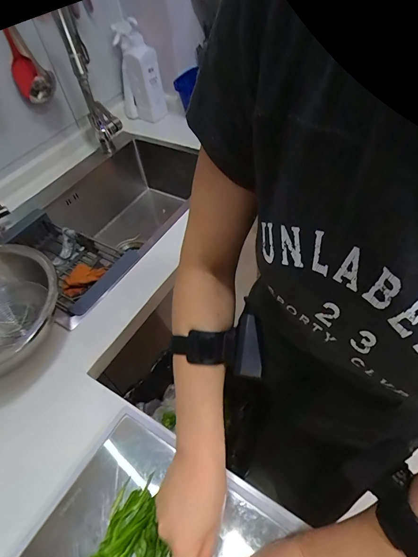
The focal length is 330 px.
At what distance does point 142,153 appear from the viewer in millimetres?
1105

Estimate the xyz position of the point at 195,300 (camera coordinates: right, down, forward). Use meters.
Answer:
(-0.014, 0.023, 0.356)

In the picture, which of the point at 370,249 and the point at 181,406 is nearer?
the point at 370,249

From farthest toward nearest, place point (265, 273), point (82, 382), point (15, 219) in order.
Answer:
point (15, 219)
point (82, 382)
point (265, 273)

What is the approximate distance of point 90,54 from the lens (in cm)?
95.3

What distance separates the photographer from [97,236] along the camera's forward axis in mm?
1071

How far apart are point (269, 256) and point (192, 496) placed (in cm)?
25.3

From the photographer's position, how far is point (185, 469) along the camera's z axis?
34.3 centimetres

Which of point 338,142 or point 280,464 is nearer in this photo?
point 338,142

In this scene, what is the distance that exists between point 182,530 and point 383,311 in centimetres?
27.9

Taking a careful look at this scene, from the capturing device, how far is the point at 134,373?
70.5 cm

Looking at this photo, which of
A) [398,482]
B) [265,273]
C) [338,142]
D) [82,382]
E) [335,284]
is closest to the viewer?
[338,142]

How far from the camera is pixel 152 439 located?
490 millimetres

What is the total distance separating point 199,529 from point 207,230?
29.2cm

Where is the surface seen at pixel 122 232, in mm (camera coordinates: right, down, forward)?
(-305, -161, 1160)

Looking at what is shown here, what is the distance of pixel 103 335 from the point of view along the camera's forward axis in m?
0.63

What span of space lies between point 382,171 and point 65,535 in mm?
533

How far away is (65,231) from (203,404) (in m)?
0.66

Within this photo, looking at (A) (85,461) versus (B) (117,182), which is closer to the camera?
(A) (85,461)

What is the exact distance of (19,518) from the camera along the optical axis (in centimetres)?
45.5

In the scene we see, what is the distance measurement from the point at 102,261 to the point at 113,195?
1.137ft

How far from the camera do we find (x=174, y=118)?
1100 millimetres

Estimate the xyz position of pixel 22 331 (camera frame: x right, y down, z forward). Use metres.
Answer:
(-0.367, 0.104, 0.650)
